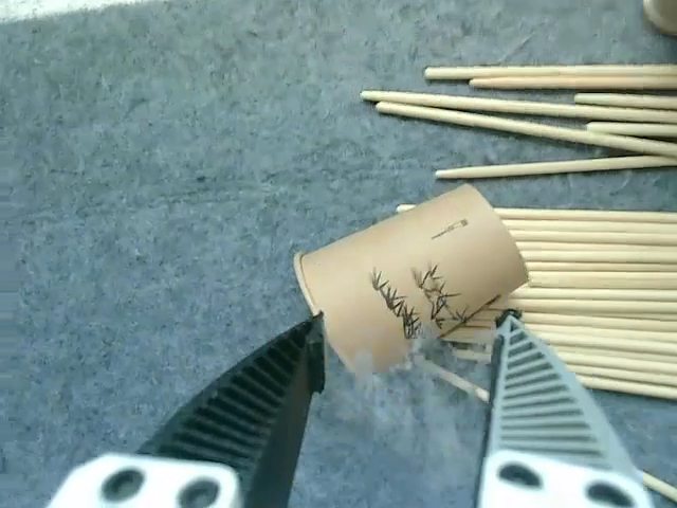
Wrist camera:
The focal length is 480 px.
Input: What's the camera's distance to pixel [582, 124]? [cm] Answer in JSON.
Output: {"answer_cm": 24.5}
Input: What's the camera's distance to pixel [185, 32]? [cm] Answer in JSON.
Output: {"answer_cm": 29.1}
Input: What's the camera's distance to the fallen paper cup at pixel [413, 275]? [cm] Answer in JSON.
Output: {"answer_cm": 19.5}
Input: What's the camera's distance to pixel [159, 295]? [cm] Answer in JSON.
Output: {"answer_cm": 28.6}
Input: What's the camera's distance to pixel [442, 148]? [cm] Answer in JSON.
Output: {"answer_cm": 25.8}
